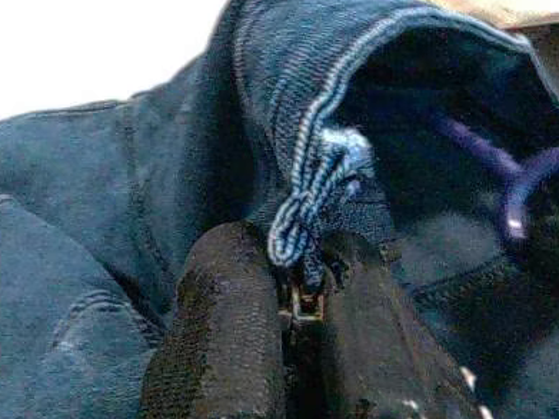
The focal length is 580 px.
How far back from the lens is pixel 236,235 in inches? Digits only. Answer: 3.3
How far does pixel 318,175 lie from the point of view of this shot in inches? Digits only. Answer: 3.2
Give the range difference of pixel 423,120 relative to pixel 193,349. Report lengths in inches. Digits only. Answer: 3.6
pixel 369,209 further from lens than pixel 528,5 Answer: No
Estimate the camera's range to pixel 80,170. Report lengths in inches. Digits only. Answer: 10.3
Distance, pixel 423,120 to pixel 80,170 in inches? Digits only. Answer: 6.6
